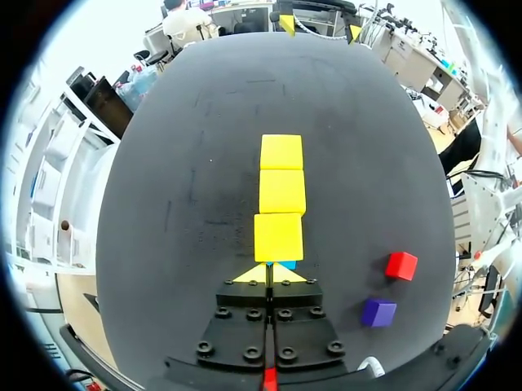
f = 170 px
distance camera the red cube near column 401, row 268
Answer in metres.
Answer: 0.145 m
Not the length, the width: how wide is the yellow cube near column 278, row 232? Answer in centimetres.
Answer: 3.0 cm
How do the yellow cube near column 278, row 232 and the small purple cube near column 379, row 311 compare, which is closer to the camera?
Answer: the yellow cube
